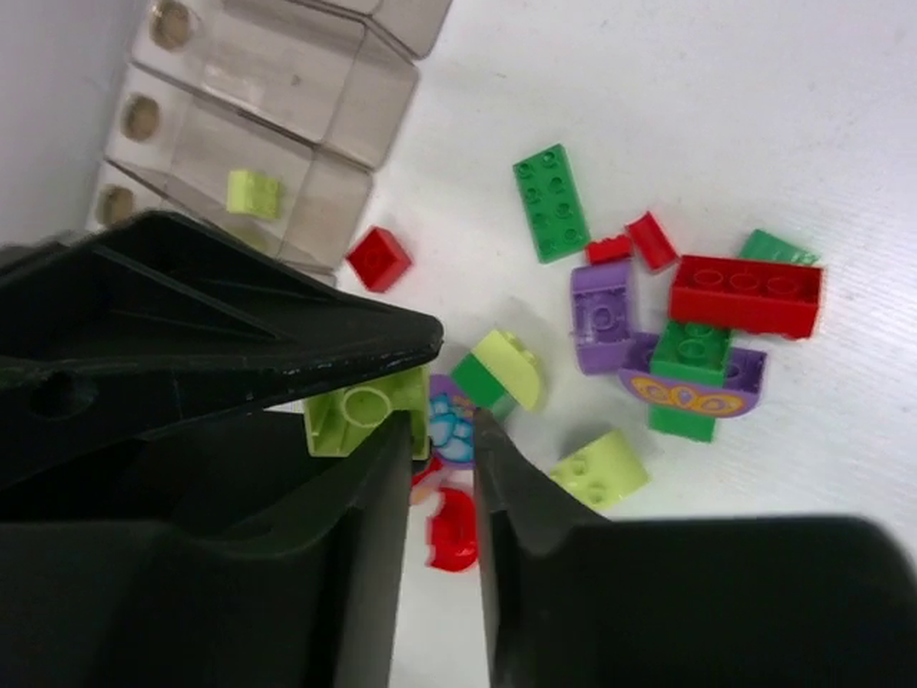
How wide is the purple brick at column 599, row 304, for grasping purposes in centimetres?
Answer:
3.0 cm
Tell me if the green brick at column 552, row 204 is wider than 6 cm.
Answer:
No
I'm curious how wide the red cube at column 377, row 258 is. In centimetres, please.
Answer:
3.5 cm
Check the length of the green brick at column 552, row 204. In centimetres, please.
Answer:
6.3 cm
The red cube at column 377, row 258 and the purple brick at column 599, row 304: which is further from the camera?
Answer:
The red cube
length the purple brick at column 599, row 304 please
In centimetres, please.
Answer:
5.8 cm
